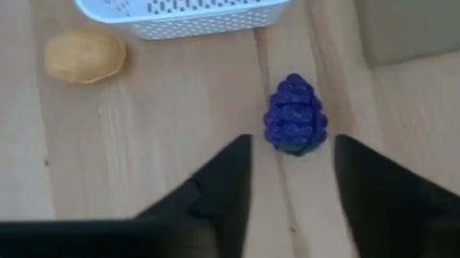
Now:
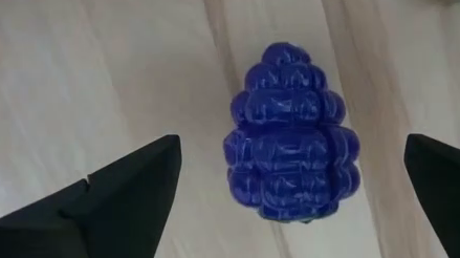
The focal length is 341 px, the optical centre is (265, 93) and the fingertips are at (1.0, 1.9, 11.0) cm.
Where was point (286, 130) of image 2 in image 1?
[295, 106]
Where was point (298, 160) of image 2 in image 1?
[299, 117]
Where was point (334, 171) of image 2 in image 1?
[315, 125]
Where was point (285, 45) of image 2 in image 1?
[296, 74]
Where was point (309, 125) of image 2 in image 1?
[305, 104]
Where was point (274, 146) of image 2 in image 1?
[289, 111]
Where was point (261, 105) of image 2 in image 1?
[285, 95]
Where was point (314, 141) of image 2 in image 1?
[307, 111]
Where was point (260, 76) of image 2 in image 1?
[284, 85]
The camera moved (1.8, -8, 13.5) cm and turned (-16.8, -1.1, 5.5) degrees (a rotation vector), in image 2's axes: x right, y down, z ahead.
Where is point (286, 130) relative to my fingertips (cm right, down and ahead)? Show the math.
In image 1: (295, 106)
Lens distortion: small
Without the rotation = (295, 106) rotated by (16.8, 1.1, -5.5) degrees = (299, 1)
Disparity in y = 1 − 130 = -129 px
Pixels from centre = 1 − 93 = -92 px
Depth = (focal length × move down − pixels from centre × move ahead) / disparity = (341 × (-8) − (-92) × 13.5) / (-129) = (-2728 − (-1242)) / (-129) = -1486 / (-129) = 11.5 cm
Right of the camera = (x − centre x) × depth / focal length = (286 − 265) × 11.5 / 341 = 0.7 cm
Down from the camera = (y − centre y) × depth / focal length = (130 − 93) × 11.5 / 341 = 1.2 cm
From the fingertips = (right, down, depth) − fingertips = (0.7, 1.2, 11.5) − (1.0, 1.9, 11.0) = (-0.3, -0.7, 0.5) cm
If I closed now, would that point be between the fingertips? maybe
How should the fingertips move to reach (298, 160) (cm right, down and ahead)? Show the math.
In image 1: (299, 117)
Lens distortion: small
Without the rotation = (299, 117) rotated by (16.8, 1.1, -5.5) degrees = (304, 12)
Disparity in y = 12 − 160 = -148 px
Pixels from centre = 12 − 93 = -81 px
Depth = (focal length × move down − pixels from centre × move ahead) / disparity = (341 × (-8) − (-81) × 13.5) / (-148) = (-2728 − (-1093.5)) / (-148) = -1634.5 / (-148) = 11.0 cm
Right of the camera = (x − centre x) × depth / focal length = (298 − 265) × 11.0 / 341 = 1.1 cm
Down from the camera = (y − centre y) × depth / focal length = (160 − 93) × 11.0 / 341 = 2.2 cm
From the fingertips = (right, down, depth) − fingertips = (1.1, 2.2, 11.0) − (1.0, 1.9, 11.0) = (0.1, 0.3, 0.0) cm
If I closed now, would that point be between the fingertips? yes
